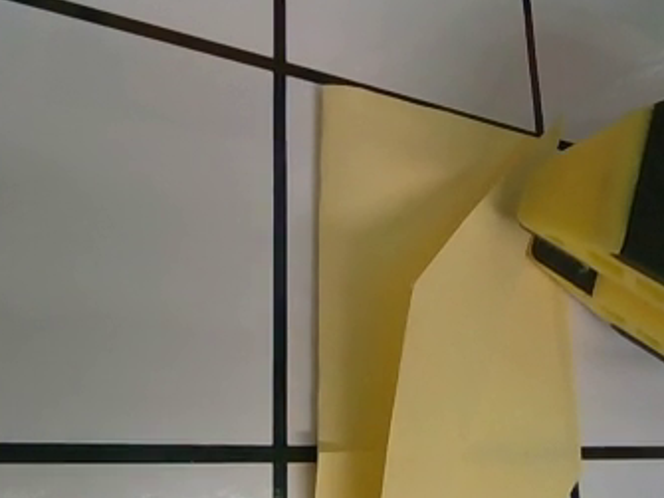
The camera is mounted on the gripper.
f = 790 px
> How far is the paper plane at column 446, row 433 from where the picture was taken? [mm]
213 mm.
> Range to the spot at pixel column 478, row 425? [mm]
220 mm.
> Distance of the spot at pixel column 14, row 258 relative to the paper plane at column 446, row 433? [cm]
12.0 cm.
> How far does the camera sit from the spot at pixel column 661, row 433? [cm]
26.3 cm.
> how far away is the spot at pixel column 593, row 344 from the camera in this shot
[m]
0.254 m.
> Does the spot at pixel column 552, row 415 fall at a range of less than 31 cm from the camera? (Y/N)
Y.
